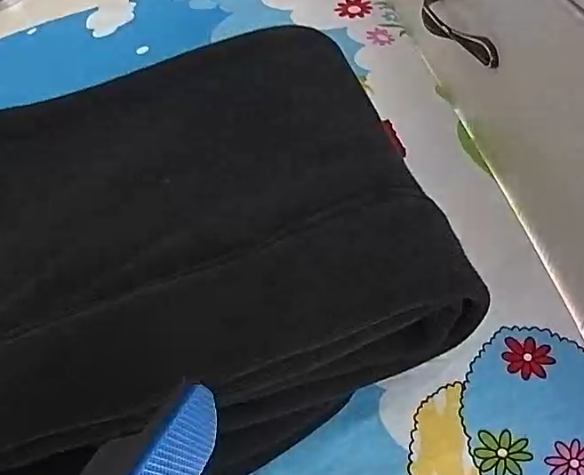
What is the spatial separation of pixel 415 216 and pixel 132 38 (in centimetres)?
38.4

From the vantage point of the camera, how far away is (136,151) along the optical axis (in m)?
0.26

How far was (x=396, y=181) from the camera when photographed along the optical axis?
0.21m

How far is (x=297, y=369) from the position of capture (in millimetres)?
169

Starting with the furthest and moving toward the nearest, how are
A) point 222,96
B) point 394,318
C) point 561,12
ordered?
point 222,96, point 561,12, point 394,318

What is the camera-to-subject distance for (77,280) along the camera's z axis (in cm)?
20.6

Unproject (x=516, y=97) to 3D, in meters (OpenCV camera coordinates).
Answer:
(0.116, -0.075, 0.265)

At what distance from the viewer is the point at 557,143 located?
0.767ft

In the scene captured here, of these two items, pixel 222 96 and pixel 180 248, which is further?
pixel 222 96

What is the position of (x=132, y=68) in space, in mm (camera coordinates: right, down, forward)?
(-139, -139, 432)

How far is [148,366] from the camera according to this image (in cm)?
17.0

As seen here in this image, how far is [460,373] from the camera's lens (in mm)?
234

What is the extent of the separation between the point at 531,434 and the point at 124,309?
174mm

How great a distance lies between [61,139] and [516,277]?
255 millimetres

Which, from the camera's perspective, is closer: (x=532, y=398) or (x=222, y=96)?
(x=532, y=398)

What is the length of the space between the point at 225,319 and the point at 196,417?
67 mm

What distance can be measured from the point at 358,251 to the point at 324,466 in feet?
0.32

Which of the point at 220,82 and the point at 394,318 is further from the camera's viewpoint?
the point at 220,82

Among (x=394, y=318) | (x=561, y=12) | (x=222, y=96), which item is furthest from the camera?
(x=222, y=96)

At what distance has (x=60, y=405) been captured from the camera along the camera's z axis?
0.17 m

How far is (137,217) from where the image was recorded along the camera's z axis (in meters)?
0.23

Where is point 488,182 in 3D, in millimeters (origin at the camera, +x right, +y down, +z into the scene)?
(113, -32, 301)

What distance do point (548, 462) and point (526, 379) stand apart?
1.62 inches
